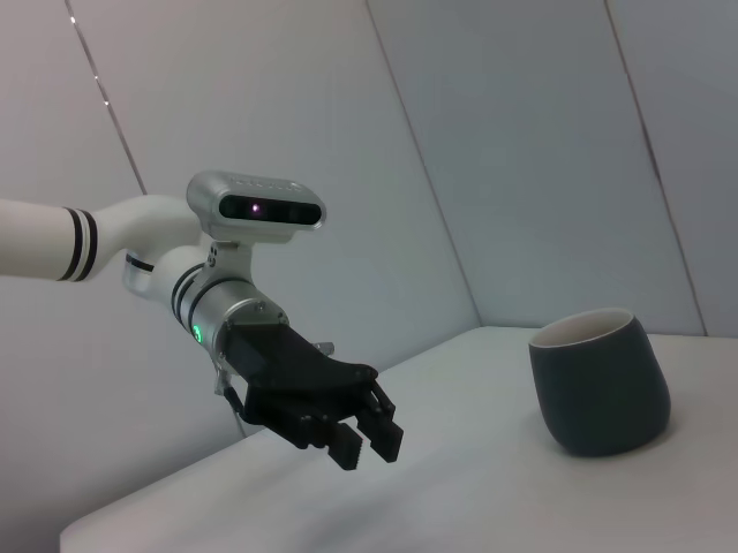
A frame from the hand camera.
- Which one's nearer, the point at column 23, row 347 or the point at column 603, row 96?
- the point at column 603, row 96
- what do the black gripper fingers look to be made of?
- black plastic, by the look of it
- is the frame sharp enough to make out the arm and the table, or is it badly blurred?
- It's a little soft and grainy, but the arm and table are easy to make out.
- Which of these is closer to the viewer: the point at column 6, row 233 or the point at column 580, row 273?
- the point at column 6, row 233
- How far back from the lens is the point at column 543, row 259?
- roughly 83.9 cm
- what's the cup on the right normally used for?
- holding drinks
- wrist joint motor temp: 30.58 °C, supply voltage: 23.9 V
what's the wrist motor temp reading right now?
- The wrist joint motor is at 30.58 °C.
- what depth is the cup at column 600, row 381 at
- roughly 49.8 cm
